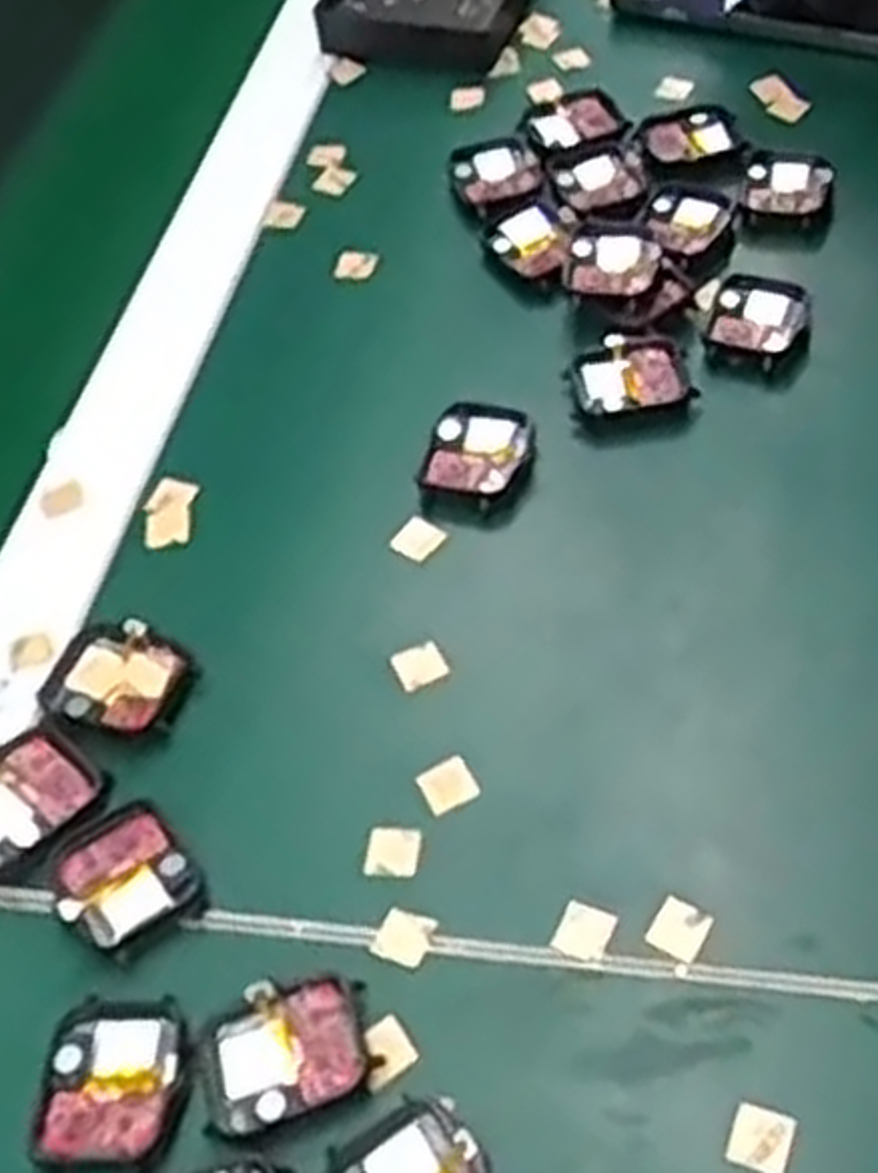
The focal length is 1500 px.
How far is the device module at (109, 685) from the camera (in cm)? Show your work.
Edge pixels: (140, 619), (75, 726)
Physical size ≈ 4.1 cm
Size in pixels = √((140 − 75)² + (726 − 619)²) = 125 px
Depth = focal length × physical size / size in pixels = 1500 × 4.1 / 125 = 49.2 cm
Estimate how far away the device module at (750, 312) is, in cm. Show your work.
Edge pixels: (704, 318), (811, 318)
Physical size ≈ 4.3 cm
Size in pixels = 811 − 704 = 107 px
Depth = focal length × physical size / size in pixels = 1500 × 4.3 / 107 = 60.3 cm
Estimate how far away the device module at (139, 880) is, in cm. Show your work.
Edge pixels: (62, 924), (178, 839)
Physical size ≈ 4.3 cm
Size in pixels = √((178 − 62)² + (924 − 839)²) = 144 px
Depth = focal length × physical size / size in pixels = 1500 × 4.3 / 144 = 44.8 cm
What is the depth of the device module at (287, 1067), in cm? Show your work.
Edge pixels: (264, 979), (263, 1138)
Physical size ≈ 4.4 cm
Size in pixels = √((264 − 263)² + (1138 − 979)²) = 159 px
Depth = focal length × physical size / size in pixels = 1500 × 4.4 / 159 = 41.5 cm
